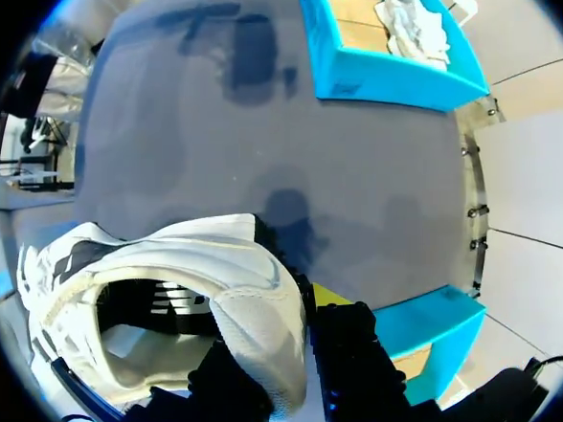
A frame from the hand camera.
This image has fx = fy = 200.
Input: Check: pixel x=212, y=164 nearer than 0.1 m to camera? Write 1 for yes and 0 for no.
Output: 0
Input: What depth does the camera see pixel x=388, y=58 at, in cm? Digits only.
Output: 16.1
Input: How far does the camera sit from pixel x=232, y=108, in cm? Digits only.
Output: 30.5
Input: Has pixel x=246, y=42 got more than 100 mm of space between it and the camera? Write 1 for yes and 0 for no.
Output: 1
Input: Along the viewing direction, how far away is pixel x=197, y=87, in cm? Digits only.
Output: 30.1
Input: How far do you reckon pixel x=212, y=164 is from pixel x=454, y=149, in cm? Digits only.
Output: 49.2
